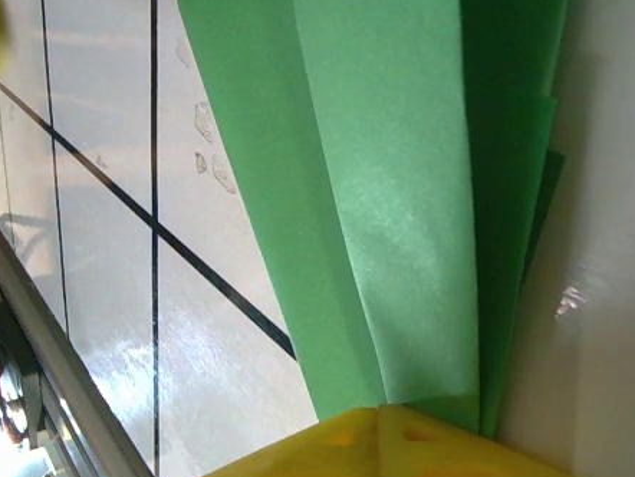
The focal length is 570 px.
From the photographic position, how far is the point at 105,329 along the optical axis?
0.225m

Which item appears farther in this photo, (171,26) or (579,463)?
(171,26)

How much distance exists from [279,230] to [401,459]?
52 millimetres

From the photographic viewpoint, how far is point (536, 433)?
0.241ft

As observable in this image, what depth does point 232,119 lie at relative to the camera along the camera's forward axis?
0.117 m

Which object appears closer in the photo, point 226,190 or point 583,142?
point 583,142

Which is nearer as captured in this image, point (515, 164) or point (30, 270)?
point (515, 164)

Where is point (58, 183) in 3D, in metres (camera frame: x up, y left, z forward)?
(0.023, 0.107, 0.242)

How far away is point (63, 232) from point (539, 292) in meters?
0.226

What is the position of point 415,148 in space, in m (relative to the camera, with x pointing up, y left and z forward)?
(0.011, -0.012, 0.071)

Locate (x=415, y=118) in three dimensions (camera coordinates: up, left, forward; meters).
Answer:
(0.015, -0.012, 0.069)

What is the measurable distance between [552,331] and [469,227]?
0.055 feet

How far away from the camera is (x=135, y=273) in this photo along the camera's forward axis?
18.7 cm

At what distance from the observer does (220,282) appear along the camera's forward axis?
0.139 m

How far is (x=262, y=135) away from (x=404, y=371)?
0.052 metres

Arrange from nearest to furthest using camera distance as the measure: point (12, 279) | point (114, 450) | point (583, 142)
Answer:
point (583, 142) → point (114, 450) → point (12, 279)

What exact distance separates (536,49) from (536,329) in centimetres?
3.4

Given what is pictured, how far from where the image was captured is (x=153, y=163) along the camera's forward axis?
159 mm

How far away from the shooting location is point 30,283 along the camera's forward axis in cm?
33.2

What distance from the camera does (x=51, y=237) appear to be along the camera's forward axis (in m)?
0.271

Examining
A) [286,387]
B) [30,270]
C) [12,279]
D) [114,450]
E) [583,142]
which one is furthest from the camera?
[12,279]

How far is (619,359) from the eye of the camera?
0.062 metres

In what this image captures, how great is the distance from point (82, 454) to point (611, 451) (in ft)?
0.944
